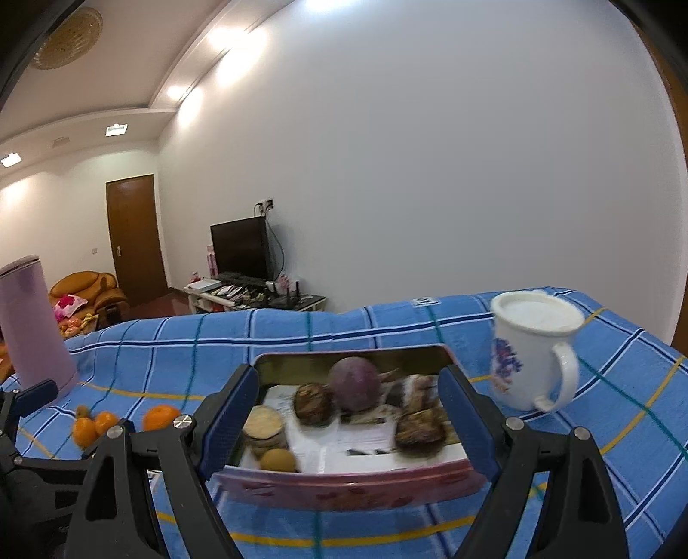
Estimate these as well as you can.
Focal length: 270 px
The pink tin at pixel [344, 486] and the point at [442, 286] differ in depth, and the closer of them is the pink tin at pixel [344, 486].
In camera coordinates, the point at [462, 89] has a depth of 3 feet.
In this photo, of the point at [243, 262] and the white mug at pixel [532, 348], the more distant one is the point at [243, 262].
